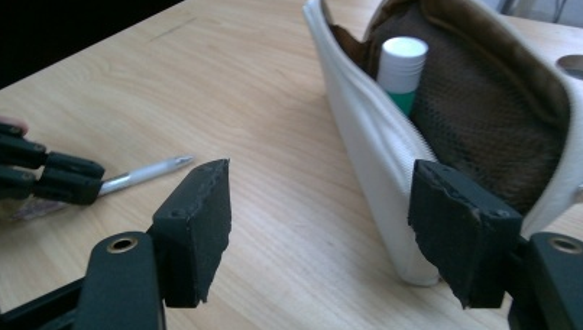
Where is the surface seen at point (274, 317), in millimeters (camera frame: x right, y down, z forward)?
(-10, 90, 186)

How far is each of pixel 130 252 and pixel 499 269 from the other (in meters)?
0.079

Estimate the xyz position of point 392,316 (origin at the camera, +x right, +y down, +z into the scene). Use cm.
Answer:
(5.8, 8.7, 18.0)

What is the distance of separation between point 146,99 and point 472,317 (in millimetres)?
353

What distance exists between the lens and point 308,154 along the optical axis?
0.881ft

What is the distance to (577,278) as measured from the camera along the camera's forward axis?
55 millimetres

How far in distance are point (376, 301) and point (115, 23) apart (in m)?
0.716

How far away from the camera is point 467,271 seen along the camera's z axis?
72 mm

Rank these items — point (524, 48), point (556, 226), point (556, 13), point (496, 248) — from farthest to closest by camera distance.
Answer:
1. point (556, 13)
2. point (556, 226)
3. point (524, 48)
4. point (496, 248)

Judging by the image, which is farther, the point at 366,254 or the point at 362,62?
the point at 362,62

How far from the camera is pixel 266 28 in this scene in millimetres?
432

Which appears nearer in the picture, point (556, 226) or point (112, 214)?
point (556, 226)

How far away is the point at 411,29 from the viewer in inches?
9.22

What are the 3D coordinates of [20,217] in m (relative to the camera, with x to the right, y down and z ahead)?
(-0.220, 0.043, 0.257)

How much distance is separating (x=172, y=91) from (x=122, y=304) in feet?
1.101

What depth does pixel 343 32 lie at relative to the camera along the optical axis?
28.0cm

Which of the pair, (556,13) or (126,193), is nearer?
(126,193)

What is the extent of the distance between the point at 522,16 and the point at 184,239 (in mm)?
1868

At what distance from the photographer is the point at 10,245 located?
241 mm

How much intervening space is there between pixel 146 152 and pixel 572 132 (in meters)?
0.299

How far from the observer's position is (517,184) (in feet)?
0.493

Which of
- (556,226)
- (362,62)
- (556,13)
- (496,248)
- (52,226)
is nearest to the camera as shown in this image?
(496,248)

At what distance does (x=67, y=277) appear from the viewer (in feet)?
0.715
